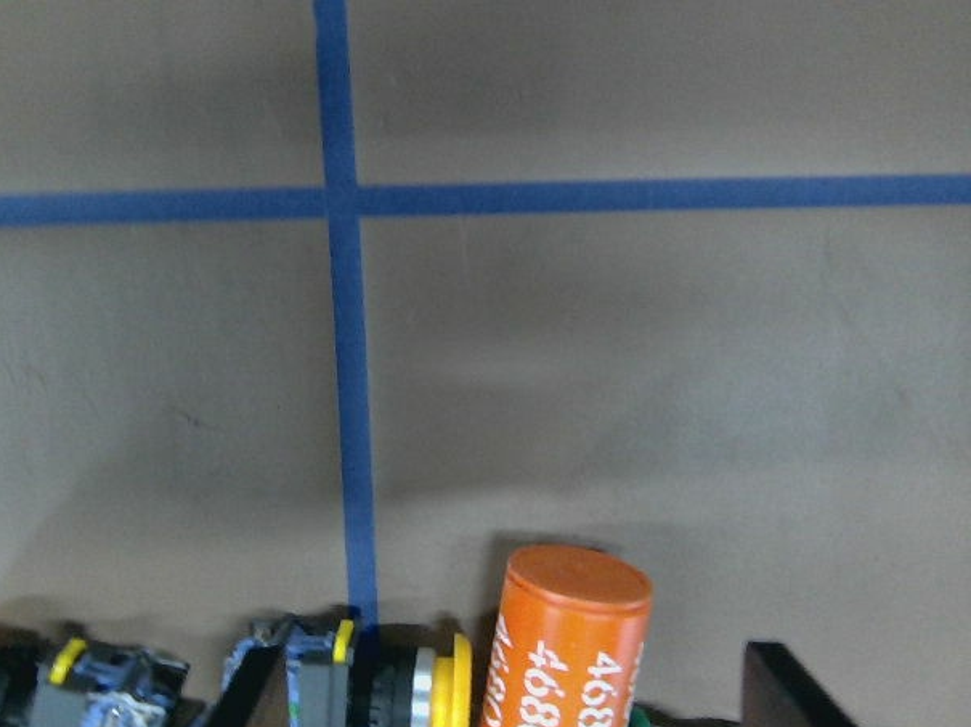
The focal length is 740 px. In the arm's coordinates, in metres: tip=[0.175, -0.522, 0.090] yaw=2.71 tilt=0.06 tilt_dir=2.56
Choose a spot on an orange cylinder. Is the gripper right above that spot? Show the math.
Orange cylinder: pixel (573, 618)
Where the gripper would land: (482, 524)
Gap right in the image ≈ 0.023 m
Gap up in the image ≈ -0.017 m
Image right, in the arm's axes = (cos(yaw), sin(yaw)) = (cos(2.71), sin(2.71)) = (-0.908, 0.418)
Image up, in the arm's axes = (-sin(yaw), cos(yaw)) = (-0.418, -0.908)
Move = gap right × image right + gap up × image up = 0.023 × (-0.908, 0.418) + (-0.017) × (-0.418, -0.908) = (-0.014, 0.025) m
Target = tip + move = (0.175, -0.522) + (-0.014, 0.025) = (0.161, -0.497) m
Length of the move = √((-0.014)² + 0.025²) = 0.029 m
Lined up (within 0.02 m)? 0.029 ≥ 0.02, so no
